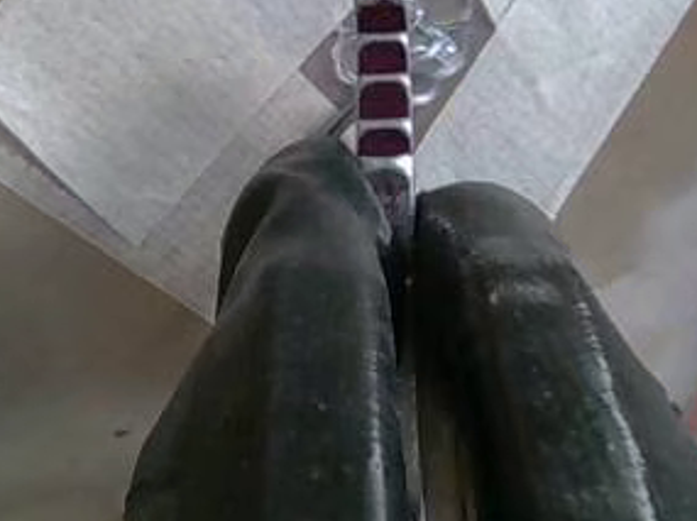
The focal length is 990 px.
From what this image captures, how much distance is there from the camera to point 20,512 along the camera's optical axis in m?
0.13

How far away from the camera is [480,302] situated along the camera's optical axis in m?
0.07

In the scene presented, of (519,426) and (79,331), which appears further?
(79,331)

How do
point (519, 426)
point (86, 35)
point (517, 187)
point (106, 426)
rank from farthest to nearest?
point (517, 187)
point (106, 426)
point (86, 35)
point (519, 426)

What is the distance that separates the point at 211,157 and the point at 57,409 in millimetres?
37

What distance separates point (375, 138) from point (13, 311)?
0.05 m

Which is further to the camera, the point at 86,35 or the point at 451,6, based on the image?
the point at 451,6

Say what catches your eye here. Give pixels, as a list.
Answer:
- clear hook (424, 45)

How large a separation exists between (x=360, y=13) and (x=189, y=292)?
0.04 meters

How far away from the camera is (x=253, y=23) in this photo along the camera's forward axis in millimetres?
115

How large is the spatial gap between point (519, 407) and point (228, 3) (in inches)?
2.63

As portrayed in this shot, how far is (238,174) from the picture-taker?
123 mm

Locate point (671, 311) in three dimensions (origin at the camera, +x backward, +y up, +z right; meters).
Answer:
(-0.194, -0.009, 0.061)

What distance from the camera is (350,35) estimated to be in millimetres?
123

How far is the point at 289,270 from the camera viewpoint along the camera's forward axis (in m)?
0.07

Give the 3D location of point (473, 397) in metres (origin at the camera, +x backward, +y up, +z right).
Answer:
(-0.066, -0.009, 0.008)

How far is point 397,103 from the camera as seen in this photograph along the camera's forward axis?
11.5cm

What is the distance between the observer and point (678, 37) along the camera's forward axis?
159mm
